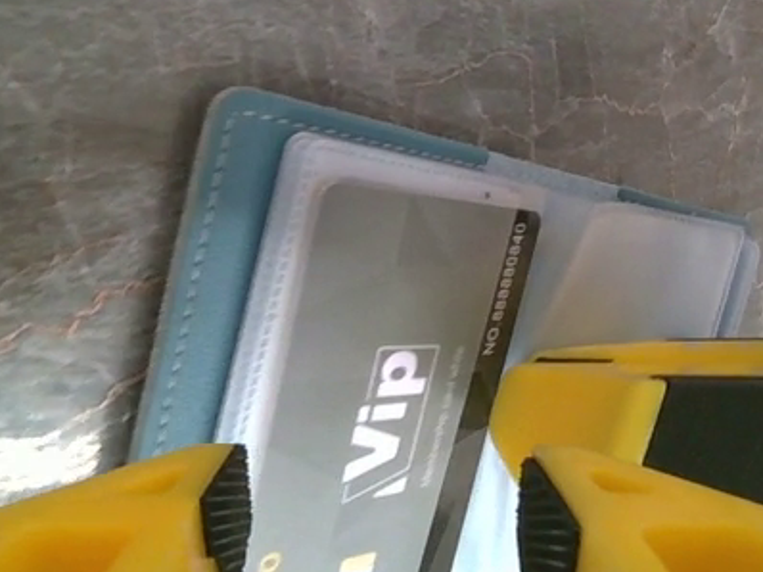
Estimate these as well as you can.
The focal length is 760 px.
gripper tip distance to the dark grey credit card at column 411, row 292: 4.6 centimeters
